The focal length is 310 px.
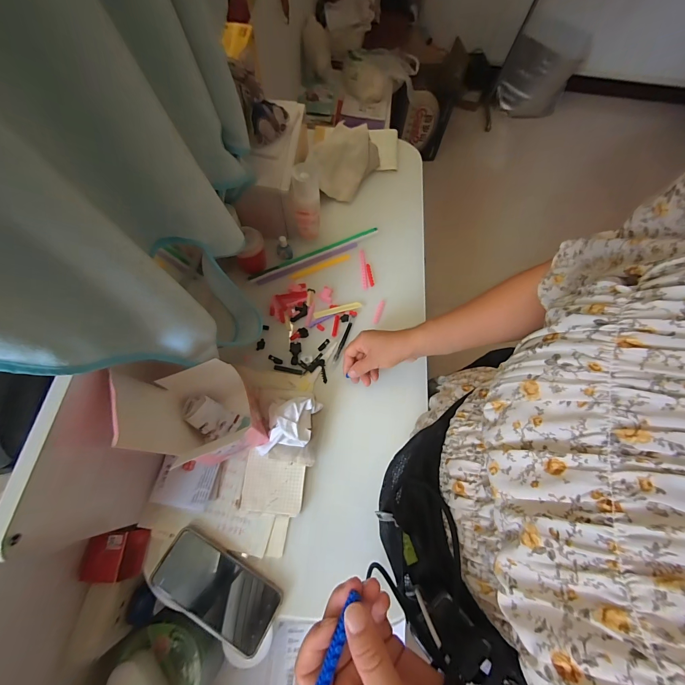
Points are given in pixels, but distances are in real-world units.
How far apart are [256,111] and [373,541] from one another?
71.7cm

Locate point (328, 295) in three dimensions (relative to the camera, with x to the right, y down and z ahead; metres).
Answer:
(-0.026, -0.087, 0.565)

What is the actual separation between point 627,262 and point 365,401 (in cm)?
37.7

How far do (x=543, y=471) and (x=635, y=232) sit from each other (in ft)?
0.708

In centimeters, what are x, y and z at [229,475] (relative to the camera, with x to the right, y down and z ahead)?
(-16.9, 20.0, 45.8)

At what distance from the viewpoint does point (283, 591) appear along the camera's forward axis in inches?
15.79

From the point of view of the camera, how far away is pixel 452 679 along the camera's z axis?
0.220m

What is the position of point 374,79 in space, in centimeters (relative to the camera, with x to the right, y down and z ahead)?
(13.6, -112.2, 130.0)

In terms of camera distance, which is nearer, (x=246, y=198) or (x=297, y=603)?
(x=297, y=603)

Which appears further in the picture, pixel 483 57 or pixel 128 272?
pixel 483 57

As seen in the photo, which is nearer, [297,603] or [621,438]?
[621,438]

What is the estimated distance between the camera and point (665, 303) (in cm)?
15.8

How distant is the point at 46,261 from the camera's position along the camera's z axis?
0.640 ft

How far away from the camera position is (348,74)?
130.2cm

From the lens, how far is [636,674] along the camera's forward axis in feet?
0.422

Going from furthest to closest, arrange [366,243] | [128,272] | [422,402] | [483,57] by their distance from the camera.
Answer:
[483,57] > [366,243] > [422,402] > [128,272]

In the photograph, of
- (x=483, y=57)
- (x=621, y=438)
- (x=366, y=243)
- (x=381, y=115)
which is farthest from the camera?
(x=483, y=57)

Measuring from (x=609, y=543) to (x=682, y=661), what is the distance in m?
0.040

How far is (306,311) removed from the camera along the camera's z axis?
1.844ft

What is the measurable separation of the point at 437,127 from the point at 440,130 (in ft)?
0.104

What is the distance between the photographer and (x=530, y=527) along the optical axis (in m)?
0.166

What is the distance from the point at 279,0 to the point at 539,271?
1.166m

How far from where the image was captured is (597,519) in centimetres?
15.2
